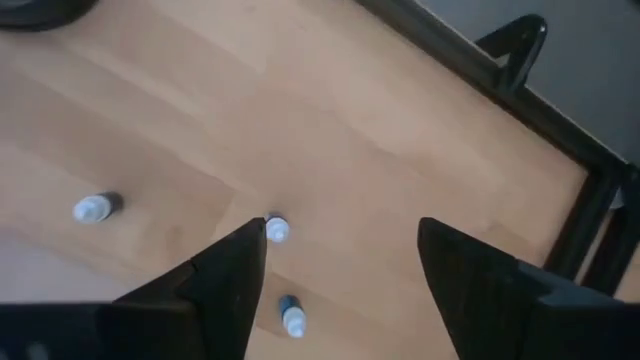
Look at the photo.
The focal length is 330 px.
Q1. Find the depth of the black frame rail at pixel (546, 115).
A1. around 31.2cm

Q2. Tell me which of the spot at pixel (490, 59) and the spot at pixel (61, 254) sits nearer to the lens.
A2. the spot at pixel (61, 254)

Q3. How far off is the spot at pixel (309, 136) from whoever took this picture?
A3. around 28.0cm

